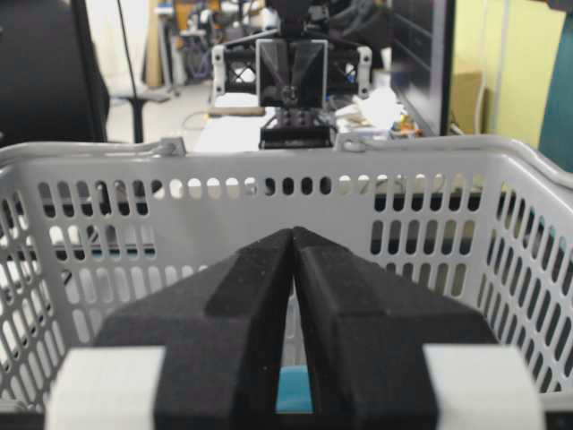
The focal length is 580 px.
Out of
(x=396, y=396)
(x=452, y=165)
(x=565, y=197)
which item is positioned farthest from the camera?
(x=452, y=165)

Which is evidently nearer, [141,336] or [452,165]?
[141,336]

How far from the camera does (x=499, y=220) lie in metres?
0.470

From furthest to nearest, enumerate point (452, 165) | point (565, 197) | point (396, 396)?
point (452, 165) > point (565, 197) > point (396, 396)

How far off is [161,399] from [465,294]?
471 millimetres

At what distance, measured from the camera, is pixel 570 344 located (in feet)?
1.180

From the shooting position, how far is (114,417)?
6.9 cm

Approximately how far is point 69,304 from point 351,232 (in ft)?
0.836

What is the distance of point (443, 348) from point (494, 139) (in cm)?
42.2

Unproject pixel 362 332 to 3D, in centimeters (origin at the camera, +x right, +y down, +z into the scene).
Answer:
(1.1, 1.5, 8.1)

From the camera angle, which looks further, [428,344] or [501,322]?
[501,322]

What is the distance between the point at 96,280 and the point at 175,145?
0.141m

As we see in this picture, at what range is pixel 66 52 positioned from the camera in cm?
124.7

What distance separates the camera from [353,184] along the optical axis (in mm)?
479

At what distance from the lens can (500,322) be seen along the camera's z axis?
18.04 inches

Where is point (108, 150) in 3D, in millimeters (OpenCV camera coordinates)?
(-141, -60, 471)

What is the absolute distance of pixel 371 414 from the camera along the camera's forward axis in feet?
0.231

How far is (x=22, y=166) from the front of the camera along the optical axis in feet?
1.525

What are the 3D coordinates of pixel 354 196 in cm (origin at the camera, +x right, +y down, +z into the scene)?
(5.9, -2.3, 48.4)

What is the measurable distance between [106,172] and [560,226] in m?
0.340

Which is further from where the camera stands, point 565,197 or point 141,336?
point 565,197

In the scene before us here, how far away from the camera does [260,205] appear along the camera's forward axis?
0.486 meters

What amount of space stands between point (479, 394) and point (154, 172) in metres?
0.424
